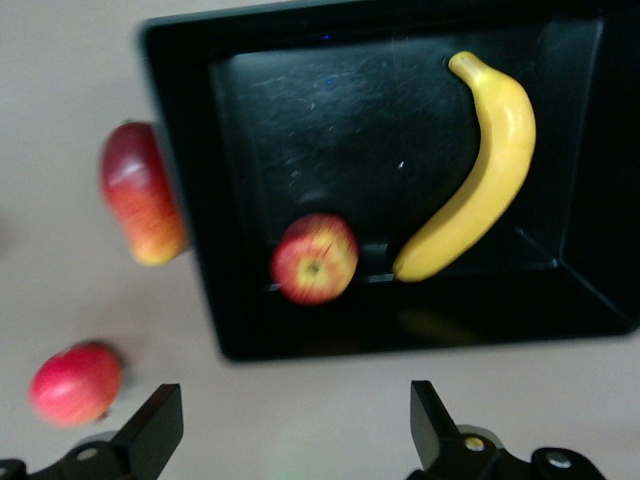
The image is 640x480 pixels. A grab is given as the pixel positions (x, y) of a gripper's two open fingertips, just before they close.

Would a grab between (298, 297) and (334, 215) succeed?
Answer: No

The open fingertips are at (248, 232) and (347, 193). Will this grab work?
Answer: No

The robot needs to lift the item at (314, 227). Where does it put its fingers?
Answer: [[263, 247], [368, 258]]

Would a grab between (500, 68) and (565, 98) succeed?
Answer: No

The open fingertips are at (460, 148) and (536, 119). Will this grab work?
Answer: Yes

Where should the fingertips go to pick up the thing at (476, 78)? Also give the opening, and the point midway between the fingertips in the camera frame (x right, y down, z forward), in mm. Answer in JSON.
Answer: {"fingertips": [[431, 188], [510, 210]], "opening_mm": 74, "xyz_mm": [128, -38, 333]}

